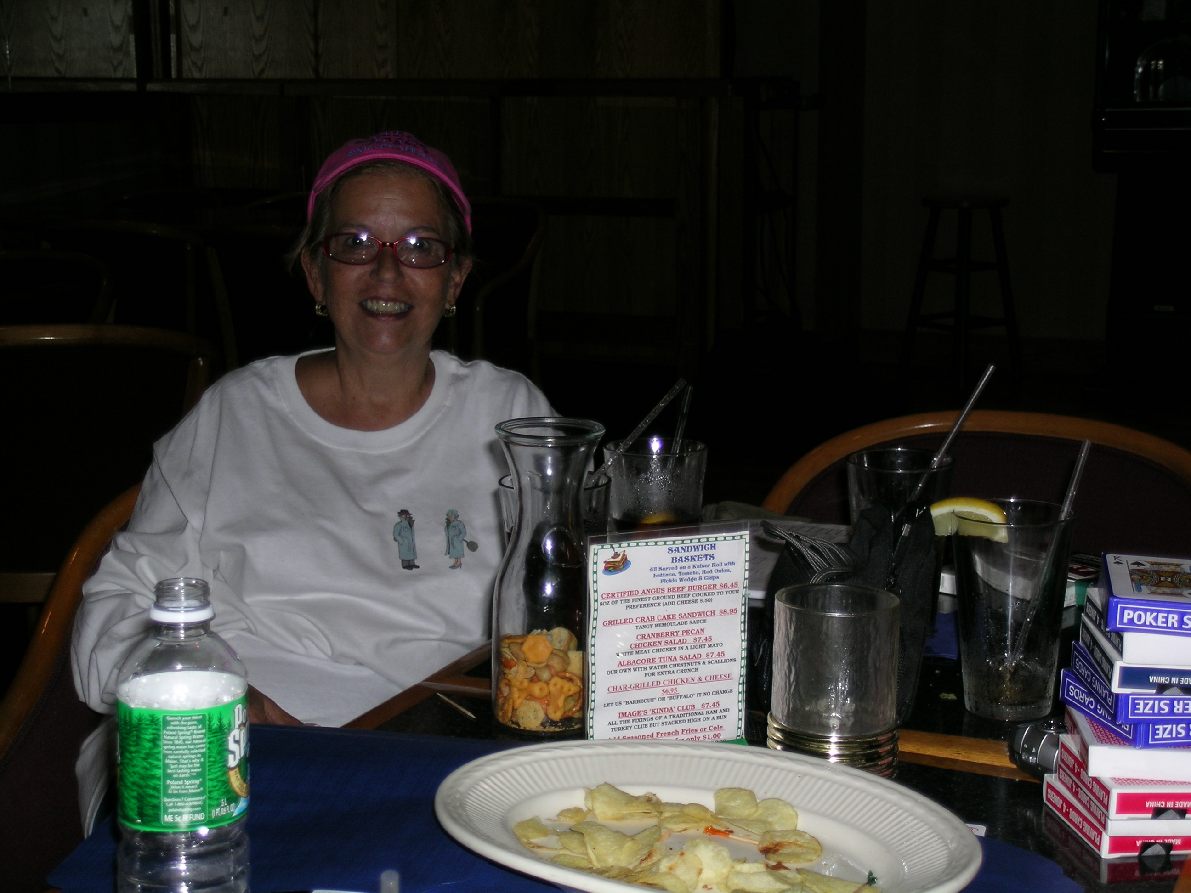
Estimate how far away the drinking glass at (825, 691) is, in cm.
142.9
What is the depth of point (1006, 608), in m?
1.507
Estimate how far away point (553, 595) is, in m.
1.490
